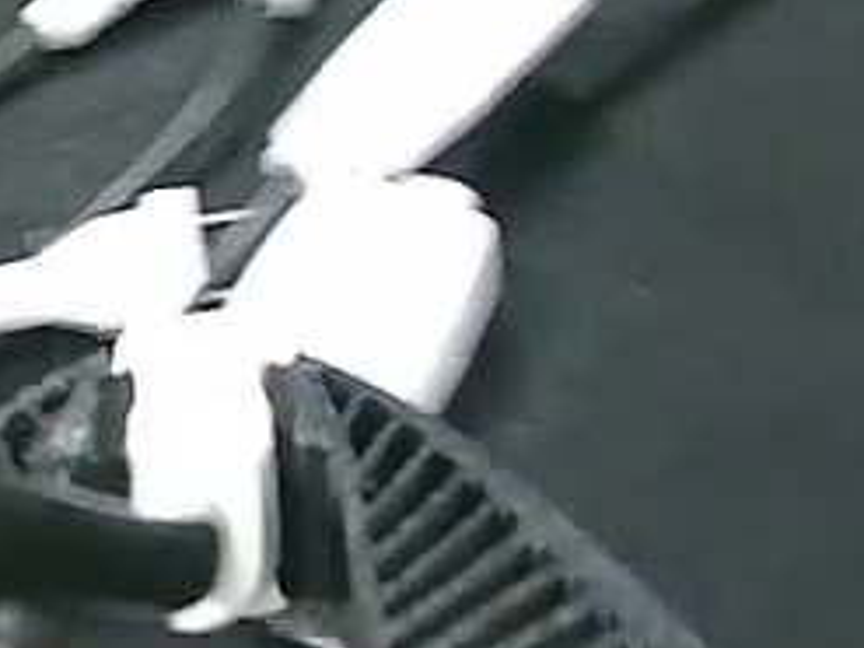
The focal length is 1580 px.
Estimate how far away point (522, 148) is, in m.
0.268
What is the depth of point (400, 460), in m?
0.116
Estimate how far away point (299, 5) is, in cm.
28.9
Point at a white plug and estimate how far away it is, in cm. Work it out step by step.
Pixel: (124, 267)
Edges: (58, 239), (95, 329)
Span in pixels = √((95 − 58)² + (329 − 239)²) = 97 px
Real span ≈ 1.5 cm
Distance from the camera = focal length × real span / span in pixels = 1580 × 1.5 / 97 = 24.4 cm
